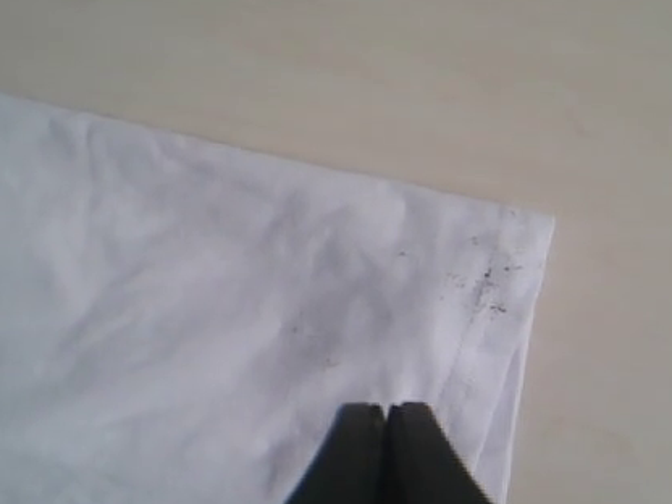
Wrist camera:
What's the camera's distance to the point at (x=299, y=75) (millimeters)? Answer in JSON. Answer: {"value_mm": 320}
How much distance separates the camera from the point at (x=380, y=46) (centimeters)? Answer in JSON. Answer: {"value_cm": 32.3}
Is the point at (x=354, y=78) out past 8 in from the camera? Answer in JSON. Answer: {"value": true}
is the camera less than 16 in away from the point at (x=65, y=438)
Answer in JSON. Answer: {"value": true}
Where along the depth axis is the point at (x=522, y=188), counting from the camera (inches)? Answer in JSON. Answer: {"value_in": 12.2}
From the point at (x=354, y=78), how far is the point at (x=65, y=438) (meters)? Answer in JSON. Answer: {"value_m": 0.172}
